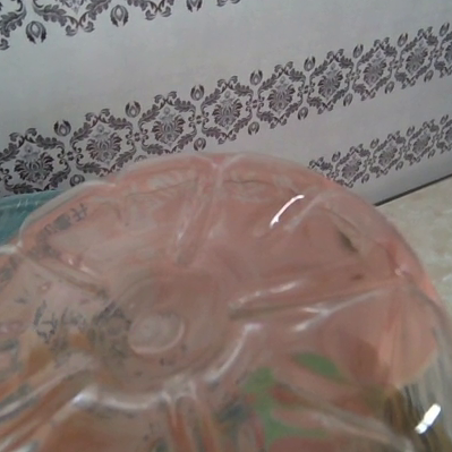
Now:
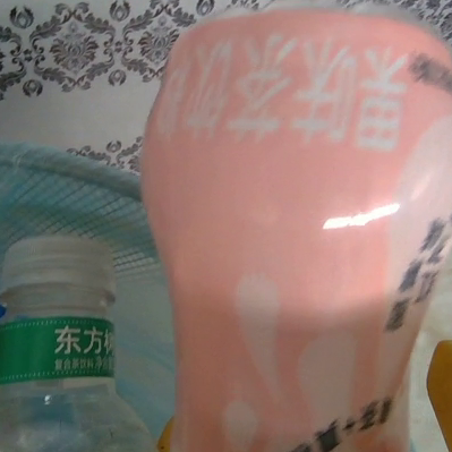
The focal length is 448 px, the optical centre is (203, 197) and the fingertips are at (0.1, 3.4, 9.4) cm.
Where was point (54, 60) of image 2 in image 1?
[90, 156]
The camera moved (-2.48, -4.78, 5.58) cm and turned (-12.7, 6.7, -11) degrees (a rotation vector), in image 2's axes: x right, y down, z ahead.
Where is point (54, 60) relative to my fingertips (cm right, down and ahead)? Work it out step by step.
Match in image 1: (90, 156)
Lens distortion: small
Corrected for the turn = (90, 156) rotated by (12.7, -6.7, 11) degrees = (46, 20)
Disparity in y = 20 - 60 = -40 px
Pixels from centre = 20 - 197 = -177 px
Depth = (focal length · move down - pixels from centre · move ahead) / disparity = (448 · (-4.78) - (-177) · 5.58) / (-40) = (-2141.44 - (-987.66)) / (-40) = -1153.78 / (-40) = 28.8 cm
Right of the camera = (x - centre x) · depth / focal length = (54 - 203) · 28.8 / 448 = -9.6 cm
Down from the camera = (y - centre y) · depth / focal length = (60 - 197) · 28.8 / 448 = -8.8 cm
From the fingertips = (right, down, depth) - fingertips = (-9.6, -8.8, 28.8) - (0.1, 3.4, 9.4) = (-9.7, -12.2, 19.4) cm
Between the fingers? no
